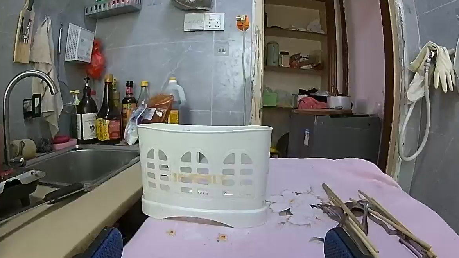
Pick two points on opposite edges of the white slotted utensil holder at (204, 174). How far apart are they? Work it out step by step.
True size ~ 17.4 cm
Edge pixels: (142, 175), (268, 177)
Size in pixels = sqrt((268 - 142)**2 + (177 - 175)**2) = 126 px
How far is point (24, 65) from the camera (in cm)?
55.2
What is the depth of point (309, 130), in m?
1.36
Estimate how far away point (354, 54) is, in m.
1.63
